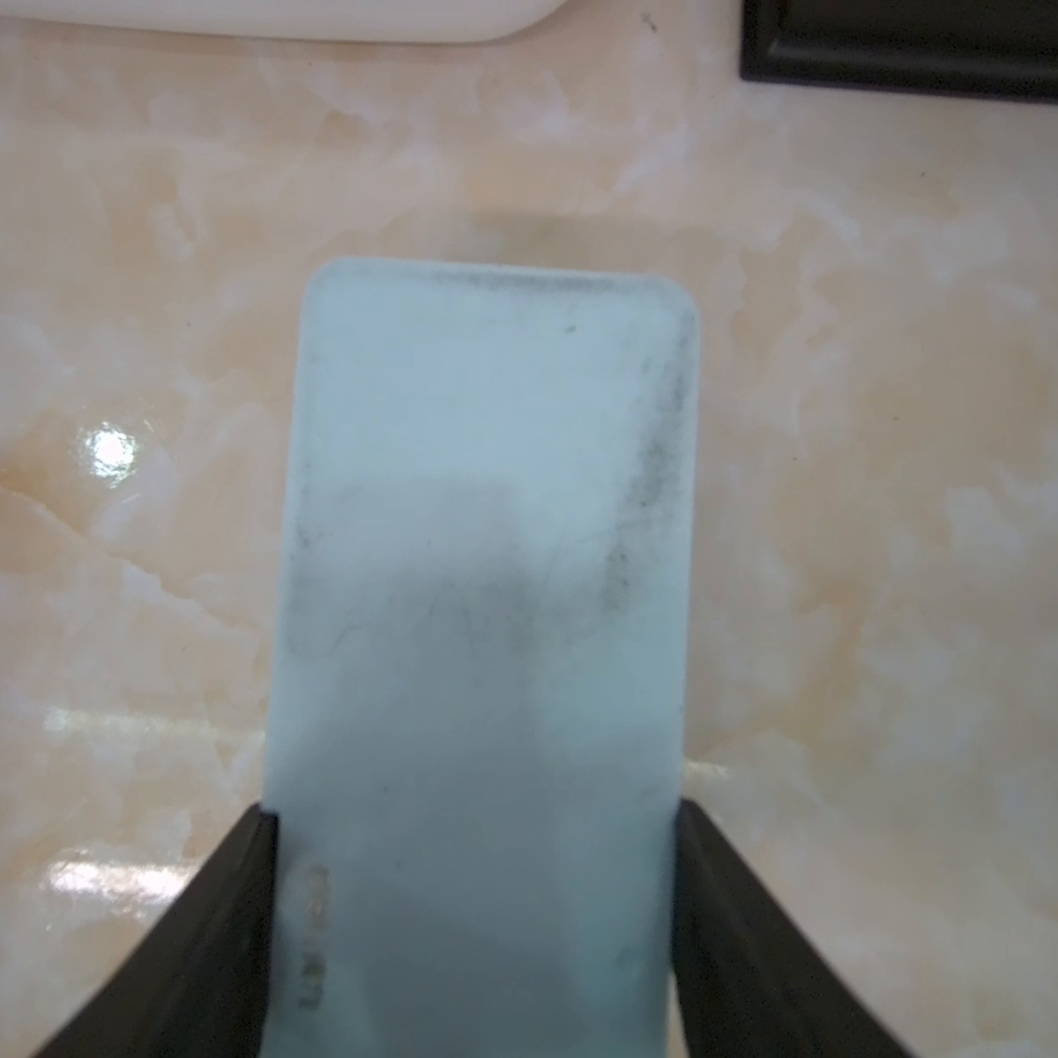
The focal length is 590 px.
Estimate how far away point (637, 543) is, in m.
0.089
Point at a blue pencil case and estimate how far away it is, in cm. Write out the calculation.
Location: (495, 478)
Endpoints: (274, 656), (685, 675)
Apparent span = √((685 − 274)² + (675 − 656)²) = 411 px
Physical span ≈ 6.1 cm
Distance = focal length × physical span / apparent span = 590 × 6.1 / 411 = 8.8 cm
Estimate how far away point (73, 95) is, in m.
0.151
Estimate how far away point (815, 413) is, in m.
0.146
